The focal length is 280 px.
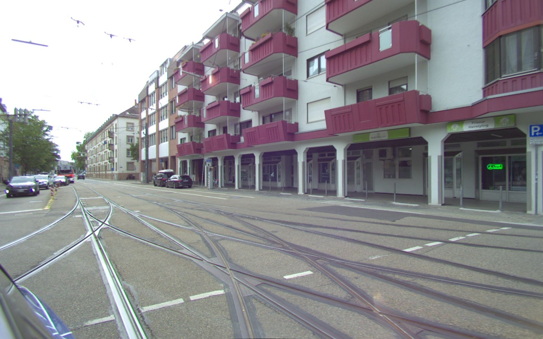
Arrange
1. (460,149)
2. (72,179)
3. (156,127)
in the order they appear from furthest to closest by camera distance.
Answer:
(72,179) > (156,127) > (460,149)

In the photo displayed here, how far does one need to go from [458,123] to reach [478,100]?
1.24 meters

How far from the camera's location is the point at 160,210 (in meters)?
12.4

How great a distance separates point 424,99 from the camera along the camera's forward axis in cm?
1137

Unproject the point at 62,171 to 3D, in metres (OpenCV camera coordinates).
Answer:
(-36.12, 0.59, 49.75)

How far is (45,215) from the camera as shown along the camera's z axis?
11371mm

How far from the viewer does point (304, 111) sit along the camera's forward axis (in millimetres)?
18224

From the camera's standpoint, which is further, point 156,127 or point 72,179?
point 72,179

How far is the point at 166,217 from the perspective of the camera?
1020 cm

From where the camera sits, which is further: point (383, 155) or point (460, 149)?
point (383, 155)

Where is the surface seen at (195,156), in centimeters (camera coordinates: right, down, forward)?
(-827, -137, 3239)

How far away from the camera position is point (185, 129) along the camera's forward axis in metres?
30.6

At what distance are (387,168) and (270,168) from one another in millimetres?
11802

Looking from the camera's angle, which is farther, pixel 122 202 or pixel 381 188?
pixel 381 188

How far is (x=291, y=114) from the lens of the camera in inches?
745

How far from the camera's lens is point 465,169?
47.8 ft

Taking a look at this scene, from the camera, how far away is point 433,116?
38.1ft

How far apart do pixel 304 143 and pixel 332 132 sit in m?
3.54

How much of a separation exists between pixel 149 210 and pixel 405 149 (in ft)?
58.4

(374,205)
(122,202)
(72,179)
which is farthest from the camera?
(72,179)

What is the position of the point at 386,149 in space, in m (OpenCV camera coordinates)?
(7.37, -1.13, 17.39)

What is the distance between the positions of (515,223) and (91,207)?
17.1 m

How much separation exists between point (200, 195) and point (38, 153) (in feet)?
151
